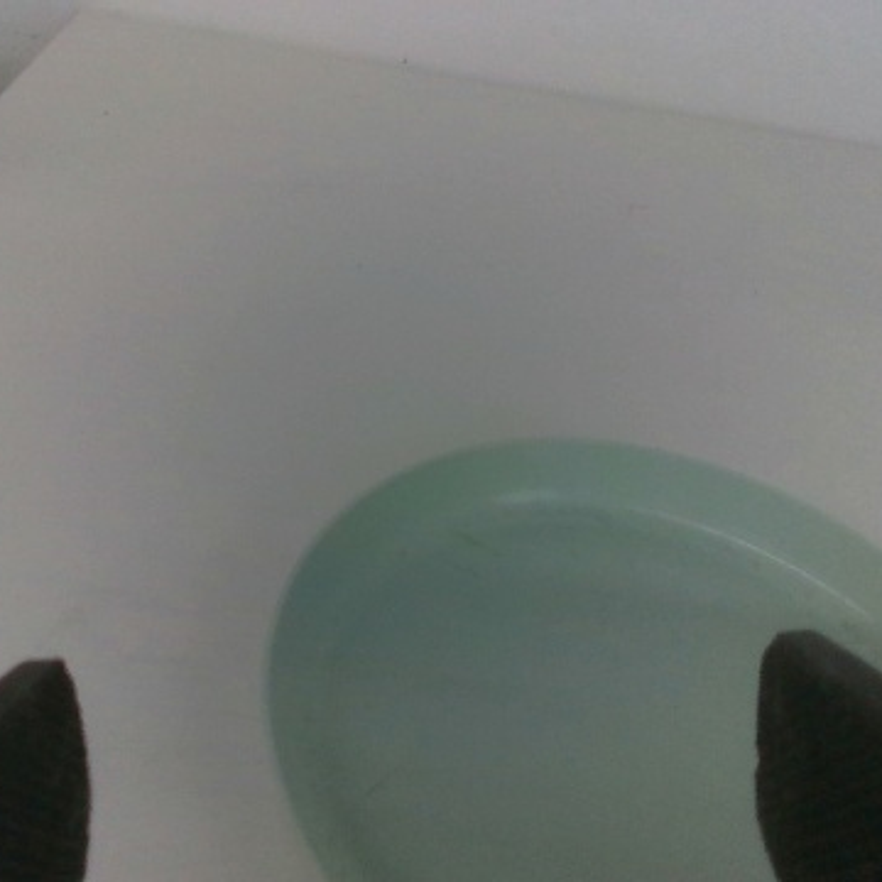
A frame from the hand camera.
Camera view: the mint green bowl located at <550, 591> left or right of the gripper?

The mint green bowl located at <550, 591>? right.

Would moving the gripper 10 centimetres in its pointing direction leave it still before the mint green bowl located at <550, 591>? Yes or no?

Yes

